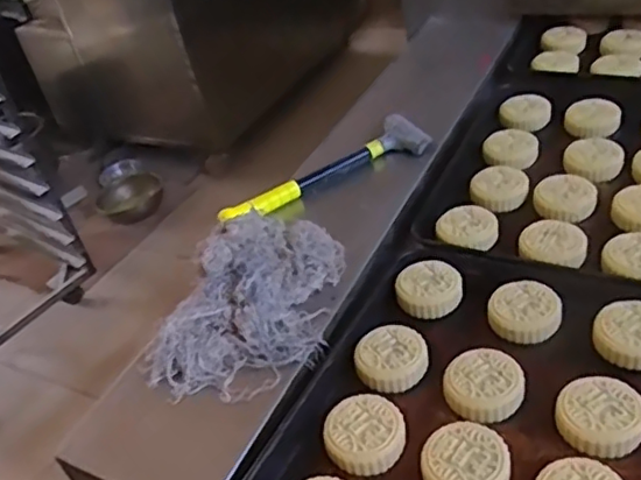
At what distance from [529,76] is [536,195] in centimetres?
32.6

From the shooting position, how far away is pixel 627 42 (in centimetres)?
109.7

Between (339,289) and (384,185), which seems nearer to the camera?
(339,289)

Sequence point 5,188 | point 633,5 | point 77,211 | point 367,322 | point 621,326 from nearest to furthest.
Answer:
point 621,326 → point 367,322 → point 633,5 → point 5,188 → point 77,211

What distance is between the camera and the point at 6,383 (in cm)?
202.8

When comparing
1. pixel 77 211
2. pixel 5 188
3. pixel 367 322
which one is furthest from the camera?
pixel 77 211

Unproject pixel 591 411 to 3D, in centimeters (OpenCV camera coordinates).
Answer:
(23.0, 14.6, 57.5)

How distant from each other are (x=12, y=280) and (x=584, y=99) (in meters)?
2.119

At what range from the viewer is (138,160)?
9.160ft

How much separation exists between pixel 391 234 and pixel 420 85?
16.23 inches

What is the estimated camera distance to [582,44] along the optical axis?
112.8cm

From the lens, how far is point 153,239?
2489 mm

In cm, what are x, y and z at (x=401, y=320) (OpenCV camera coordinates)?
(8.6, 8.6, 72.4)

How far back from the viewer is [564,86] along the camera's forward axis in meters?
1.051

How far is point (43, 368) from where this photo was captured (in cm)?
209.2

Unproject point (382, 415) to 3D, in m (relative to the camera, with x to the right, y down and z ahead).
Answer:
(0.056, 0.157, 0.606)

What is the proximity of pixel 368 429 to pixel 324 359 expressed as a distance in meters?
0.099

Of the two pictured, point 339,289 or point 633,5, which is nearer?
point 339,289

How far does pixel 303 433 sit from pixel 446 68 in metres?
0.762

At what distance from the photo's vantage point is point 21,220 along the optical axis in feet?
7.679

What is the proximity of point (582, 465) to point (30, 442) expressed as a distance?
1.621m

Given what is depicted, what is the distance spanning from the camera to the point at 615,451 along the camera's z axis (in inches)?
21.95

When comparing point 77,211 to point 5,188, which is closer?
point 5,188
